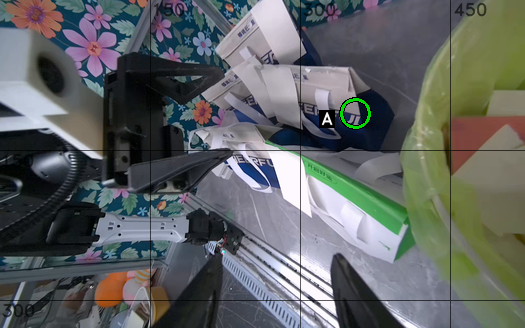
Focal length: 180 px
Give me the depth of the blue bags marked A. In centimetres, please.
28.9
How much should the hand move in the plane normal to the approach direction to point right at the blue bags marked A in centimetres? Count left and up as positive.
-12.9, 1.9
